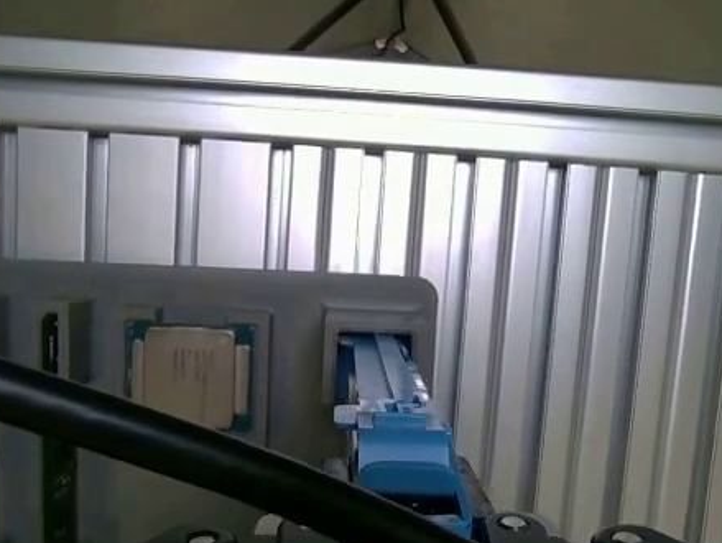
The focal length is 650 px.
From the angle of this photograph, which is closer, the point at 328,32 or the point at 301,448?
the point at 301,448

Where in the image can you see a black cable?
(148, 431)

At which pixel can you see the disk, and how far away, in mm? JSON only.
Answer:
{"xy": [397, 478], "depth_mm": 120}

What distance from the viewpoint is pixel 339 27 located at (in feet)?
3.214

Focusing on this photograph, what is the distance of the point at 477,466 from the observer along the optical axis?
11.36 inches

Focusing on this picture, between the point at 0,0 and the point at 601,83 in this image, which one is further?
the point at 0,0

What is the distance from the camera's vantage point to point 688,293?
0.292 metres

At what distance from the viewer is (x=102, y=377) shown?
268 millimetres

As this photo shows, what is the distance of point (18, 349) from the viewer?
0.266 metres

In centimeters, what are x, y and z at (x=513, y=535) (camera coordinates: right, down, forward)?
(2.7, 4.6, 11.0)

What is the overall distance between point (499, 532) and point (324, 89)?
21.3 cm

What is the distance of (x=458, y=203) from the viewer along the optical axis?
286mm

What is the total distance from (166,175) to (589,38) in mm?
1056

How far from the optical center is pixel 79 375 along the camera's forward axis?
0.858 feet

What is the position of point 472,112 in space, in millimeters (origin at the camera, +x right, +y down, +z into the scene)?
(48, -68, 285)

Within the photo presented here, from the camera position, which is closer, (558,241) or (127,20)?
(558,241)

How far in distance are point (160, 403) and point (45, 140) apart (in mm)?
122

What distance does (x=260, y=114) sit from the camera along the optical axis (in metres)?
0.280

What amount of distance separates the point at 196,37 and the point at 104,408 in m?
1.107
